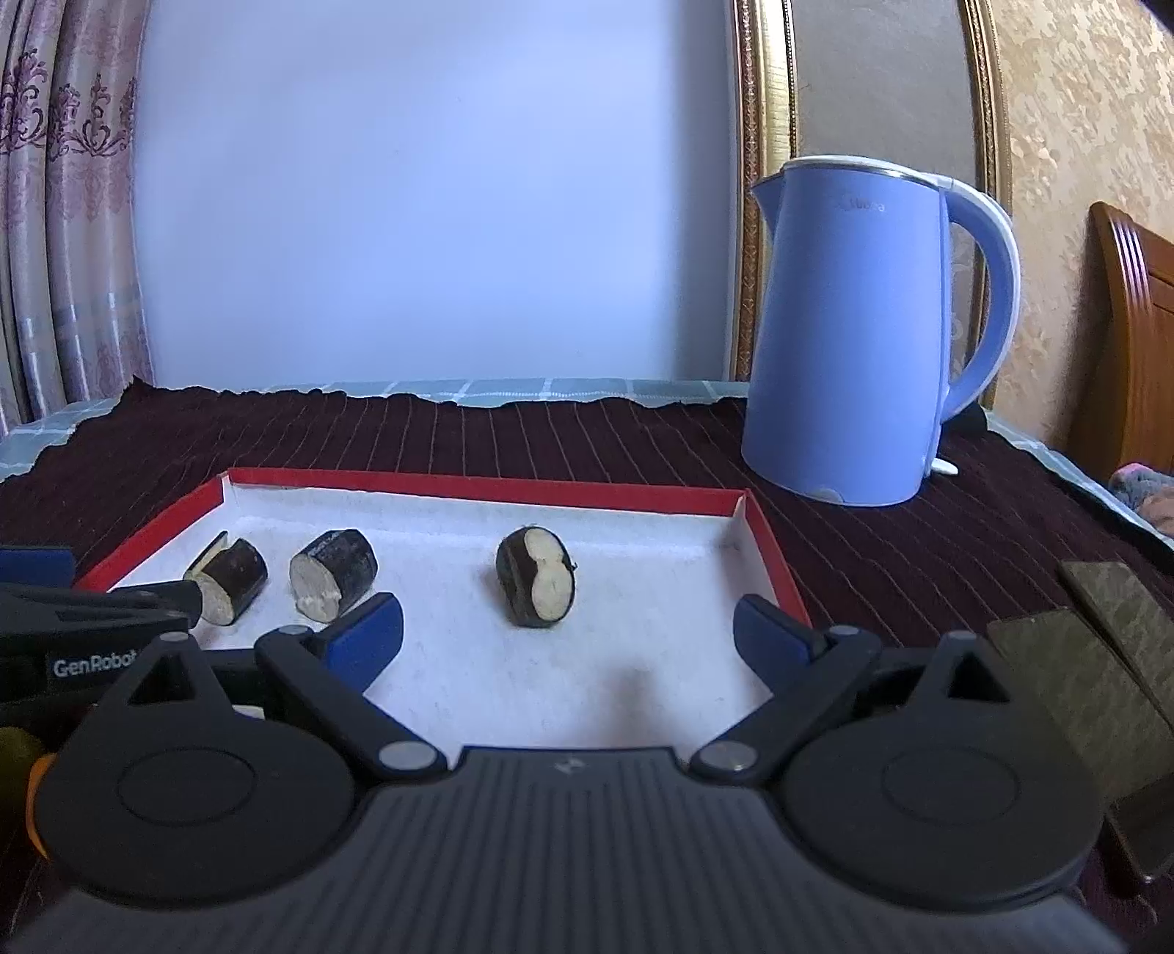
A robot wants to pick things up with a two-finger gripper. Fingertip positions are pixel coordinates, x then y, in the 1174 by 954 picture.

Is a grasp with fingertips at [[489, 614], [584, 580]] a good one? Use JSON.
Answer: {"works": true}

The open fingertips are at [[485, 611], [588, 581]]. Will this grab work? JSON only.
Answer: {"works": true}

